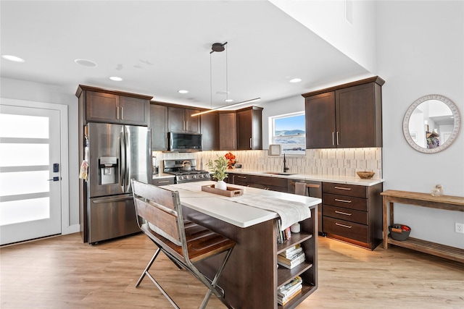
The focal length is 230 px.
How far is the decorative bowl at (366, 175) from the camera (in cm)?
343.8
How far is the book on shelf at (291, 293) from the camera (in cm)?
182.5
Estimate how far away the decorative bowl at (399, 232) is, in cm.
304.5
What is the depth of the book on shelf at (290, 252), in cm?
195.5
